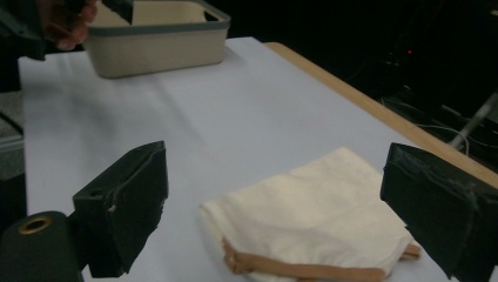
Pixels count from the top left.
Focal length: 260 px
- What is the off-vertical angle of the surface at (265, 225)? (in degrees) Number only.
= 81
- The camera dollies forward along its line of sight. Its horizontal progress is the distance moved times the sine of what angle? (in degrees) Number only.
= 50
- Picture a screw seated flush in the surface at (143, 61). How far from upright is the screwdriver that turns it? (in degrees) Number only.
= 83
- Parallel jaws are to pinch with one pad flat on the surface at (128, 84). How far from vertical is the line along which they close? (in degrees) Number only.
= 0
